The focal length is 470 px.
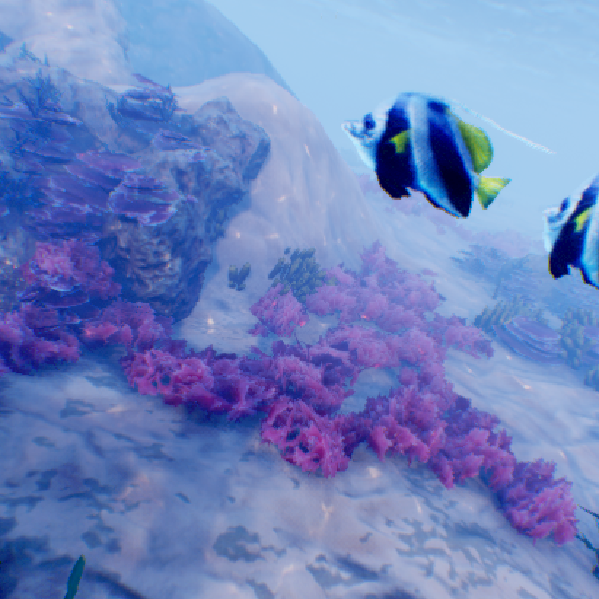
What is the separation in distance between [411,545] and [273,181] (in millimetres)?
8784

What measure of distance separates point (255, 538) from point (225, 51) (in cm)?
2151

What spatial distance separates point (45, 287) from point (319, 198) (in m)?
7.60

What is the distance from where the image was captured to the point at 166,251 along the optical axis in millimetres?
7249

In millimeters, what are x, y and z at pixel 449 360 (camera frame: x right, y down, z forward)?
(3235, 1345, 10002)

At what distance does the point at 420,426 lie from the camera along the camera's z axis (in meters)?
5.99

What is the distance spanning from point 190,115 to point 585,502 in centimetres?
1035

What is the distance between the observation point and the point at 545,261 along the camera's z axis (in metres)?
15.9

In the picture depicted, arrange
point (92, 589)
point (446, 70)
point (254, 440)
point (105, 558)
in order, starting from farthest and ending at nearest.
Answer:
point (446, 70)
point (254, 440)
point (105, 558)
point (92, 589)

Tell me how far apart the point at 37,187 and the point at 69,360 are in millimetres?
3034

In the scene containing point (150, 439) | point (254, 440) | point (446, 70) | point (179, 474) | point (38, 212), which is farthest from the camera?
point (446, 70)

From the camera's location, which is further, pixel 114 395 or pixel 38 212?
pixel 38 212

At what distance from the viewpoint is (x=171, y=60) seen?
781 inches

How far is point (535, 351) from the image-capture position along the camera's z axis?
11245 millimetres

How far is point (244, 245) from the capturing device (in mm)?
10554

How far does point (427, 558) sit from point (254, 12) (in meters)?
79.8

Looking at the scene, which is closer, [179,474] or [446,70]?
[179,474]

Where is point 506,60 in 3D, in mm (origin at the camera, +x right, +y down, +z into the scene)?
(21611, -24800, 50172)

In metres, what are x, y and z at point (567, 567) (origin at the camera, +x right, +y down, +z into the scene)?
(3.08, 3.09, 5.20)

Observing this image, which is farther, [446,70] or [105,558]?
[446,70]

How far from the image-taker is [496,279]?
54.3ft

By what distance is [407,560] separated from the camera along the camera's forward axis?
13.9ft

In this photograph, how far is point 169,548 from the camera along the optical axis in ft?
11.3
